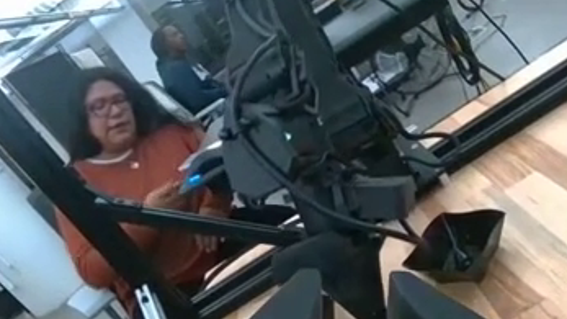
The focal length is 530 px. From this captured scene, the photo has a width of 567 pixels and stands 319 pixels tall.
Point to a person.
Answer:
(116,174)

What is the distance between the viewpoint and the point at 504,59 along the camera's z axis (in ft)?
9.561

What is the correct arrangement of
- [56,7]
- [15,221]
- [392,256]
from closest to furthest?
[392,256] < [15,221] < [56,7]

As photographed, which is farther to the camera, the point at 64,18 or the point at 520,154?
the point at 64,18

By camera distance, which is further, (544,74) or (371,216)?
(544,74)

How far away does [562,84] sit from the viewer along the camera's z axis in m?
0.706

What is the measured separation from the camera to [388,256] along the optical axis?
63.9cm

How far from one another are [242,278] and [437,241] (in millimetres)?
338

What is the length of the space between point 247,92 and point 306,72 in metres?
0.052

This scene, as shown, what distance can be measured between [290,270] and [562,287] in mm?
232

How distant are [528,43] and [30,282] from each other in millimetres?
3249

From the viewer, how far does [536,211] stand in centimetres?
54.2

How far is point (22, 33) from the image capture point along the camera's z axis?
400.0cm

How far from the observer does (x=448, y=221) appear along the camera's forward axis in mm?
562

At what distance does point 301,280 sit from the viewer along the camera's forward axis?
0.098m

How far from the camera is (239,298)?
0.755 metres

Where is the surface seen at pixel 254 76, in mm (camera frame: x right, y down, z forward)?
(-24, -70, 465)

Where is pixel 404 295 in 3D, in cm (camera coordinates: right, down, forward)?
(2.1, 2.4, 9.2)
